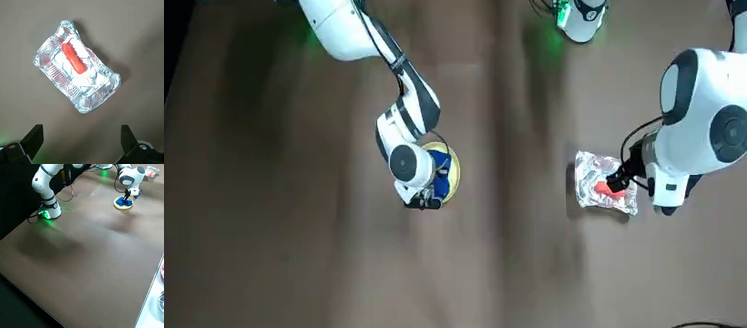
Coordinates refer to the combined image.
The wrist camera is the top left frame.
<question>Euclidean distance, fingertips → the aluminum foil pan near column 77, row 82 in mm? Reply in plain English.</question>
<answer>Close to 262 mm.</answer>
